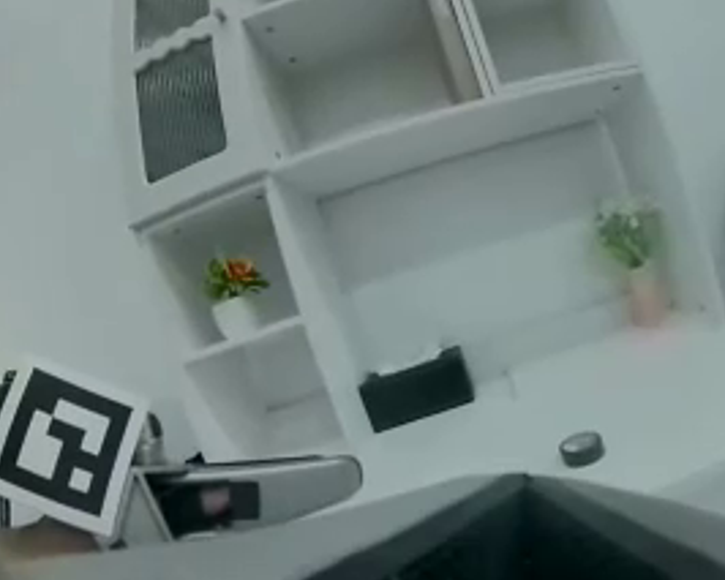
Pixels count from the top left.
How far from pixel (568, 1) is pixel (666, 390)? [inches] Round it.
It comes to 34 inches.

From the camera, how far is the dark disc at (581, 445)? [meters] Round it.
The dark disc at (581, 445) sits about 0.38 meters away.

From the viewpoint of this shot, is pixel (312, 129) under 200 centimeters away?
yes

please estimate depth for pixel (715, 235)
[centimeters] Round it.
Its depth is about 70 centimeters.

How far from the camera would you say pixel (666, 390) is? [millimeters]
It's roughly 429 millimeters from the lens.

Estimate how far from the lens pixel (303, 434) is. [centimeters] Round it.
The depth is 94 centimeters.

